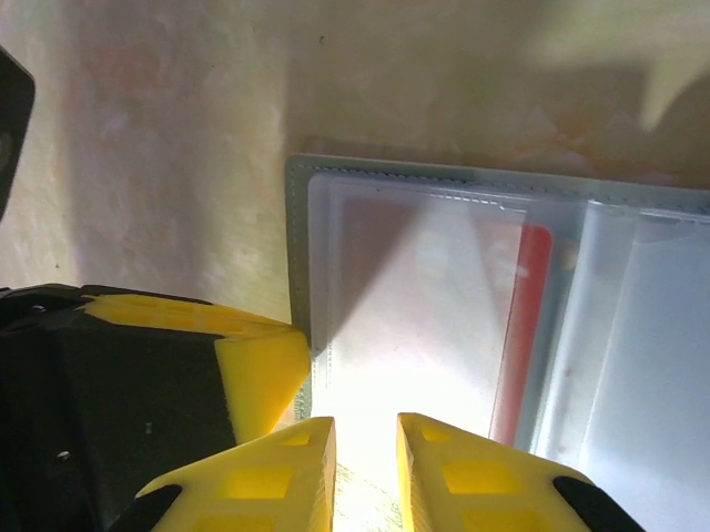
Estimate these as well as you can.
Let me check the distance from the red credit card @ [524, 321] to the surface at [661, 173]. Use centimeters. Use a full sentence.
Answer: The distance of the red credit card @ [524, 321] from the surface at [661, 173] is about 4.0 centimeters.
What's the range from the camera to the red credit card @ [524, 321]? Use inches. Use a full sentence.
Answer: In this image, the depth of the red credit card @ [524, 321] is roughly 3.8 inches.
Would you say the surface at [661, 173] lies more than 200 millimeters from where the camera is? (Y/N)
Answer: N
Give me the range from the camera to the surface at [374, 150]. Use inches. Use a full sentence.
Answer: The surface at [374, 150] is at a depth of 4.7 inches.
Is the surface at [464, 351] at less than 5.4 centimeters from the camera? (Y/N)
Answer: N
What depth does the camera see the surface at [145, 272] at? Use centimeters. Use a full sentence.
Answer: Along the camera's viewing axis, the surface at [145, 272] is 21.7 centimeters out.
